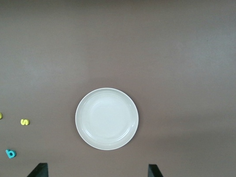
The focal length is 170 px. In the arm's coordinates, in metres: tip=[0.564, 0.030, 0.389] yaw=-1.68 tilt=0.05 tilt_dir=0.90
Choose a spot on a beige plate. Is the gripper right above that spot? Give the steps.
Beige plate: pixel (106, 119)
Where the gripper would land: (111, 113)
Gap right in the picture ≈ -0.016 m
Gap up in the picture ≈ -0.018 m
Picture right, in the arm's axes = (cos(yaw), sin(yaw)) = (cos(-1.68), sin(-1.68)) = (-0.109, -0.994)
Picture up, in the arm's axes = (-sin(yaw), cos(yaw)) = (0.994, -0.109)
Move = gap right * picture right + gap up * picture up = -0.016 * (-0.109, -0.994) + (-0.018) * (0.994, -0.109) = (-0.016, 0.018) m
Goal = tip + move = (0.564, 0.030) + (-0.016, 0.018) = (0.548, 0.048) m
Length of the move = sqrt((-0.016)^2 + 0.018^2) = 0.024 m
Lined up (within 0.02 m)? 0.024 >= 0.02, so no
